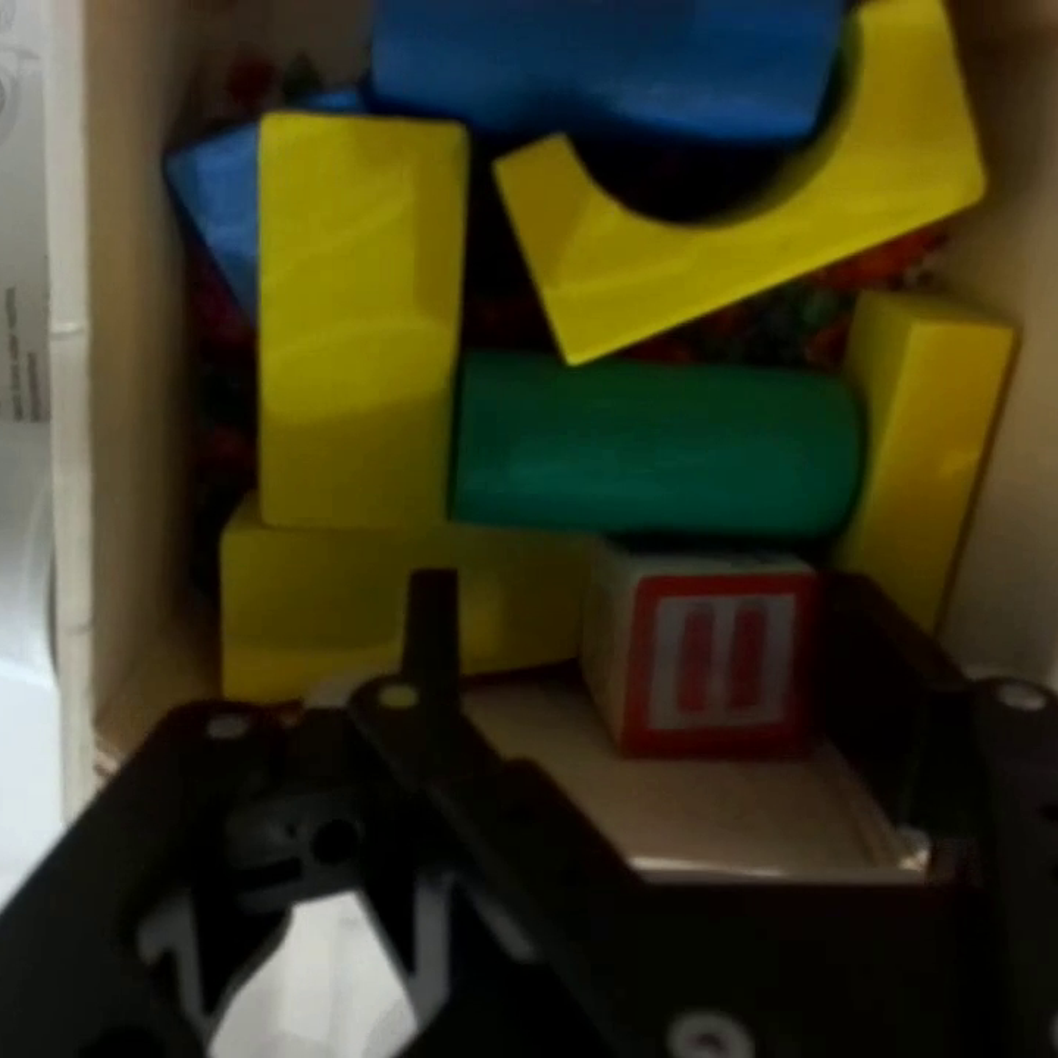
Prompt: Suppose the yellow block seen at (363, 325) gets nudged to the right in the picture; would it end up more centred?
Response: Yes.

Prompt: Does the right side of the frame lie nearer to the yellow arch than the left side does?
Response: Yes.

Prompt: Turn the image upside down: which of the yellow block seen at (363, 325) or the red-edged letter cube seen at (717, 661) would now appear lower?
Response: The yellow block.

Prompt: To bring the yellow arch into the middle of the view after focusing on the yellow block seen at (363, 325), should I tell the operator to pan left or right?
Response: Right.

